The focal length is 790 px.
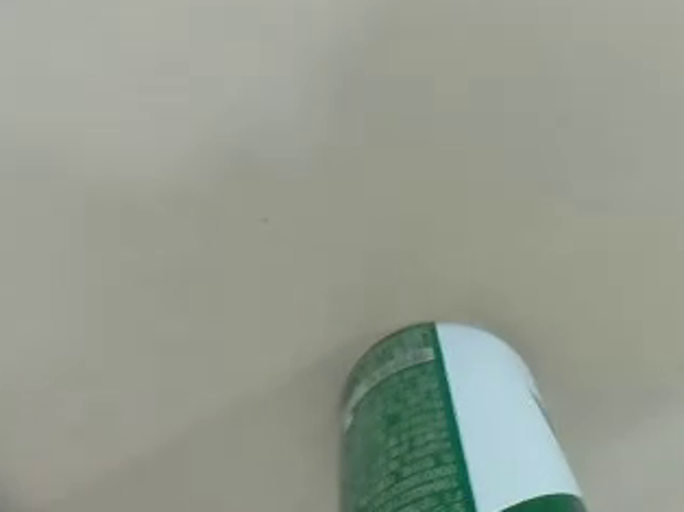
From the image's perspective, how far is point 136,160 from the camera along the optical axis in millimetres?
185

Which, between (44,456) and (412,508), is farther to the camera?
(44,456)

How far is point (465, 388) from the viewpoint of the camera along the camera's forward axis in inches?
6.09

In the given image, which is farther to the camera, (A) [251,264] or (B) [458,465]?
(A) [251,264]

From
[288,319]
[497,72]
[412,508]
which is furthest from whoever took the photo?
[288,319]

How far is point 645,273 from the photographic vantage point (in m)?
0.195

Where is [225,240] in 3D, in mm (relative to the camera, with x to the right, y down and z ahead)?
(-28, -4, 192)

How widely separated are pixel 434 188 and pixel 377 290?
29mm

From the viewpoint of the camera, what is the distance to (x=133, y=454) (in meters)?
0.213

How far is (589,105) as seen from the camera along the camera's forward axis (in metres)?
0.181

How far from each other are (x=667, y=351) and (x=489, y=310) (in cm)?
5.3

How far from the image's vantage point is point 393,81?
7.08 inches

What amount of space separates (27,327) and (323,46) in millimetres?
105

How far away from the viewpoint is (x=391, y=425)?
150 millimetres

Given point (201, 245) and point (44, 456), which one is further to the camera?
point (44, 456)

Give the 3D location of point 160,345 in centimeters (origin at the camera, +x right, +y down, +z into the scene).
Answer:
(-4.7, 2.2, 20.1)

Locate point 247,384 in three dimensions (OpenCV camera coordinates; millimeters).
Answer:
(-25, 33, 205)

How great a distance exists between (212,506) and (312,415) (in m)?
0.043

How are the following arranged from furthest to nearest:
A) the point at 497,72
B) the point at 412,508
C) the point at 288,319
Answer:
the point at 288,319 → the point at 497,72 → the point at 412,508

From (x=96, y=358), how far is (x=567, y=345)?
4.92 inches

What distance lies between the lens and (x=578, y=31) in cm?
17.5

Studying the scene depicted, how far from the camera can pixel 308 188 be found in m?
0.188

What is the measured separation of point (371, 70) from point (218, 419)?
0.099 meters
